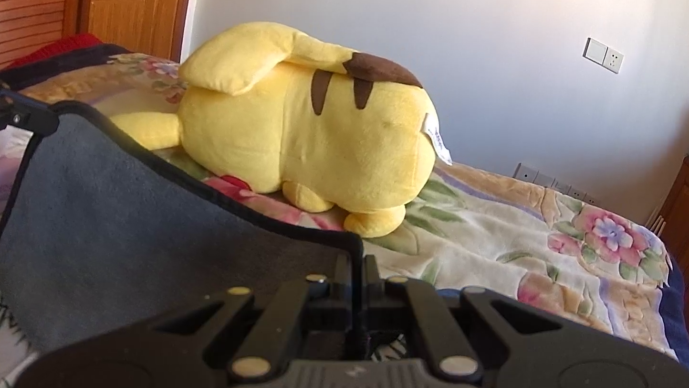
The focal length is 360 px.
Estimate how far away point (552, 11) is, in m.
1.09
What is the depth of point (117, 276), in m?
0.17
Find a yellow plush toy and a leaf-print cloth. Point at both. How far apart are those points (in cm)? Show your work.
Yellow plush toy: pixel (279, 109), depth: about 44.9 cm
Leaf-print cloth: pixel (528, 242), depth: about 53.1 cm
Offset in the image plane: about 43.2 cm
Depth offset = 53.1 - 44.9 = 8.2 cm
Distance = sqrt(offset in the image plane^2 + depth offset^2) = sqrt(43.2^2 + 8.2^2) = 44.0 cm
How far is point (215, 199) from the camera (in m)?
0.18
